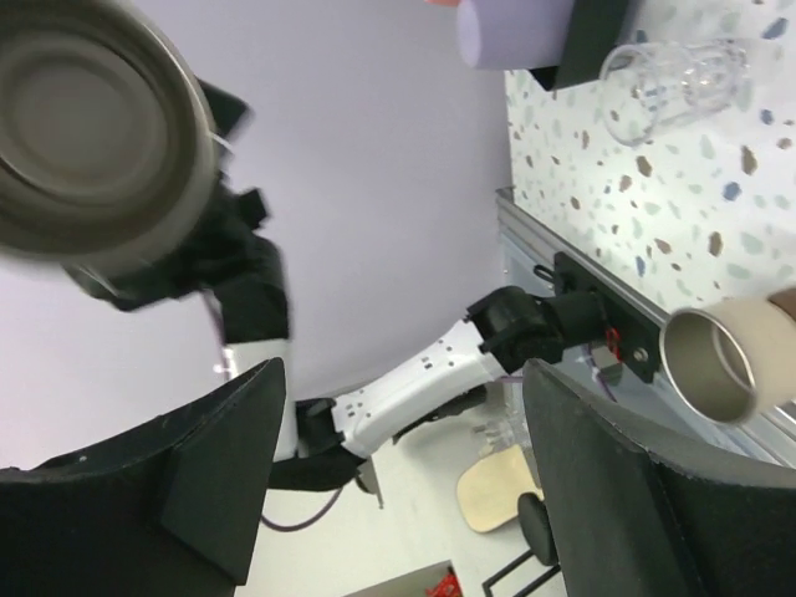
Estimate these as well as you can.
Do you know how far the fingertips are from the tan cup at <725, 357> in centimeters? No need to be exact. Answer: 30 centimeters.
